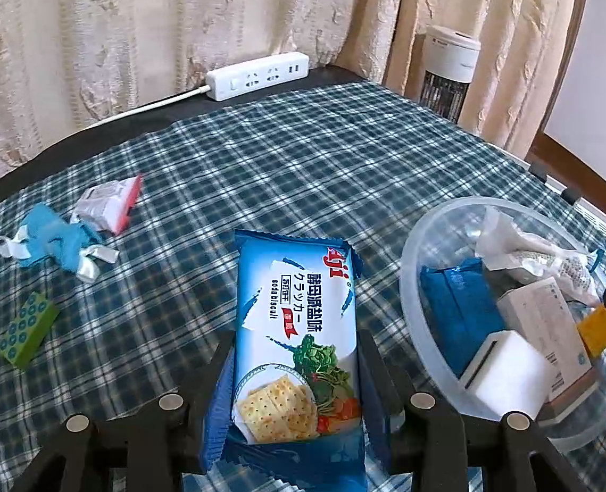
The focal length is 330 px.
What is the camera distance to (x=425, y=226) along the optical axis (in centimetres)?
23.7

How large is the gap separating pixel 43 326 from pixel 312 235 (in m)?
0.23

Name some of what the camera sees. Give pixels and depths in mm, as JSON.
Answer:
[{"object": "cracker packet", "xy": [298, 338], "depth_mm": 110}, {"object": "pink-and-silver sachet", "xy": [111, 205], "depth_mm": 255}, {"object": "white block", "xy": [511, 372], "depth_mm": 142}, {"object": "green studded brick", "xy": [29, 330], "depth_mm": 176}, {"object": "white power strip", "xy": [258, 75], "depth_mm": 468}]

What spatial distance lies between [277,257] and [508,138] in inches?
52.64

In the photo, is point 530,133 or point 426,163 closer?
point 426,163

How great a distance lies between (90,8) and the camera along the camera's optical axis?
26.0 cm

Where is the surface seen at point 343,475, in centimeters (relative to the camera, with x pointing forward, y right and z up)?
(8.9, 1.4, -7.6)

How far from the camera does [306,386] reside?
100 mm

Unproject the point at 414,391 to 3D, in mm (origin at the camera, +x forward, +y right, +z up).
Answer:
(80, 31, -40)

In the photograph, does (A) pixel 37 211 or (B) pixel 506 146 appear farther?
(B) pixel 506 146

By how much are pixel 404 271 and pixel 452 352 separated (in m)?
0.06

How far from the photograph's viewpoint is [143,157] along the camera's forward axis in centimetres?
34.6

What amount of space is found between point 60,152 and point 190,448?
46.2 cm

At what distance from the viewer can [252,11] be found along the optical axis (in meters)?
0.41

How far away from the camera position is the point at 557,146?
1931 mm

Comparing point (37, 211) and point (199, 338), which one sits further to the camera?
point (37, 211)

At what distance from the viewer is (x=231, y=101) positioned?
17.53 inches

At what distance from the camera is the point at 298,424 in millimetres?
94
